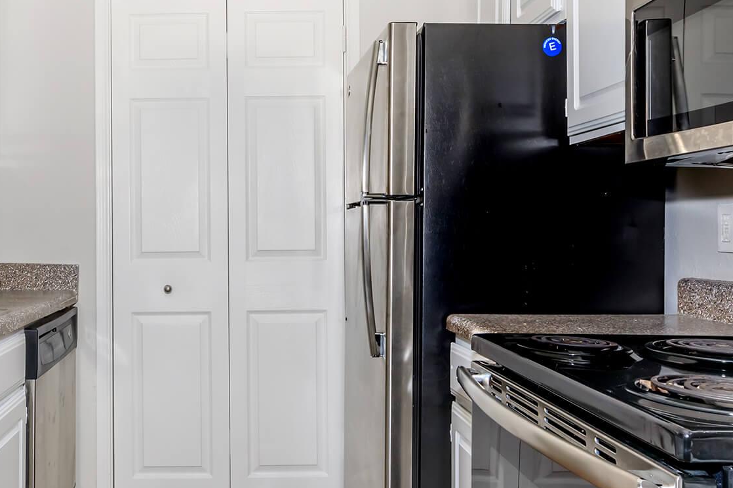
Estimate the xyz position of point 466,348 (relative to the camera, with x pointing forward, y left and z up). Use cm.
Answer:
(207, -24, -25)

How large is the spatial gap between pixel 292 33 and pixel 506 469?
2287 mm

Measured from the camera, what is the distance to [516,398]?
1409mm

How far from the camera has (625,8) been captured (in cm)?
185

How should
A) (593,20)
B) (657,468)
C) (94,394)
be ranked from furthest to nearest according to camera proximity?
1. (94,394)
2. (593,20)
3. (657,468)

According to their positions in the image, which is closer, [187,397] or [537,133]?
[537,133]

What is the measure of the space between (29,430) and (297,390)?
3.55 ft

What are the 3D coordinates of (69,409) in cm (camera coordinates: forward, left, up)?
(301, 105, -59)

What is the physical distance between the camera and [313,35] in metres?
3.36

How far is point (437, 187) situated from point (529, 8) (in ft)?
2.08

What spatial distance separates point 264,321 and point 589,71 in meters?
1.64

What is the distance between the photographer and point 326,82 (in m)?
3.35

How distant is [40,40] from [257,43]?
81 centimetres

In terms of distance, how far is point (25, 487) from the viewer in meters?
2.39

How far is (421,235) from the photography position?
2262 mm

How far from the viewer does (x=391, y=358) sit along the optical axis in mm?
2308

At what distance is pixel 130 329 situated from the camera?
326 cm

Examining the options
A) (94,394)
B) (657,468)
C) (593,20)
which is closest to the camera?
(657,468)

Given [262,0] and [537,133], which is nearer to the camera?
[537,133]

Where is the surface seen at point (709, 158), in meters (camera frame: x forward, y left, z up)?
(1.68, -0.64, 0.16)

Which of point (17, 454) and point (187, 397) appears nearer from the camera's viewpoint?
point (17, 454)

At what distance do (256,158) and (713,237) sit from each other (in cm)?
175

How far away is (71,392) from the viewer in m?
3.05
